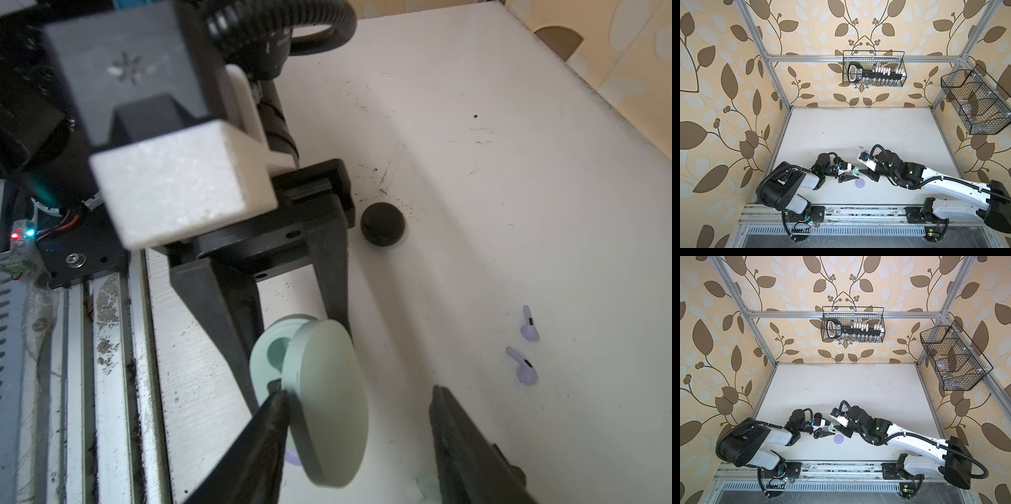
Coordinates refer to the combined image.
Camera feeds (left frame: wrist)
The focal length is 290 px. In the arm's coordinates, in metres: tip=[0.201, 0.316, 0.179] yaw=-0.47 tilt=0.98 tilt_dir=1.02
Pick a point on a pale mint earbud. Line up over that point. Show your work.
Pale mint earbud: at (428, 482)
Going straight down, the gripper lands at: (349, 405)
Error right in the picture ≈ 0.076 m
Error up in the picture ≈ -0.049 m
Picture right, in the arm's axes = (cos(yaw), sin(yaw)) = (cos(-0.47), sin(-0.47)) = (0.892, -0.453)
Picture up, in the arm's axes = (-sin(yaw), cos(yaw)) = (0.453, 0.892)
Move = error right · picture right + error up · picture up = 0.076 · (0.892, -0.453) + (-0.049) · (0.453, 0.892) = (0.046, -0.078) m
Goal = tip + move = (0.201, 0.316) + (0.046, -0.078) = (0.247, 0.238) m
Distance to move = √(0.046² + (-0.078)²) = 0.091 m
Lined up to begin with (within 0.02 m)? 0.091 ≥ 0.02, so no
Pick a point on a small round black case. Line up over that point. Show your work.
Small round black case: at (382, 224)
Going straight down, the gripper lands at: (349, 405)
Error right in the picture ≈ 0.046 m
Error up in the picture ≈ 0.161 m
Picture right, in the arm's axes = (cos(yaw), sin(yaw)) = (cos(-0.47), sin(-0.47)) = (0.892, -0.453)
Picture up, in the arm's axes = (-sin(yaw), cos(yaw)) = (0.453, 0.892)
Move = error right · picture right + error up · picture up = 0.046 · (0.892, -0.453) + 0.161 · (0.453, 0.892) = (0.114, 0.123) m
Goal = tip + move = (0.201, 0.316) + (0.114, 0.123) = (0.315, 0.439) m
Distance to move = √(0.114² + 0.123²) = 0.168 m
Lined up to begin with (within 0.02 m)? 0.168 ≥ 0.02, so no
